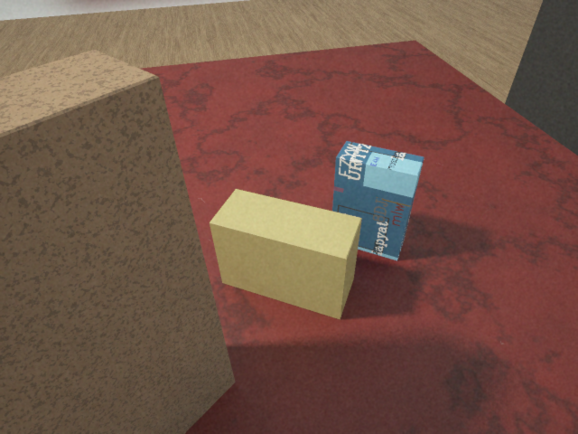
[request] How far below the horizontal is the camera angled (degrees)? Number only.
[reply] 42
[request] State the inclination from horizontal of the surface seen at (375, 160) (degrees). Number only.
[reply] 1
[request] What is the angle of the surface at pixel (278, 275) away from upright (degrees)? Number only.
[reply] 0
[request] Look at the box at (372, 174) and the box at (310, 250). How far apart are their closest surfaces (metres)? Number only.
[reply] 0.042
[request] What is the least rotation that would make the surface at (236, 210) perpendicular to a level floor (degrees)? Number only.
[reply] 90
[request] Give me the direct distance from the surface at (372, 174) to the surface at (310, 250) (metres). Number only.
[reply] 0.099
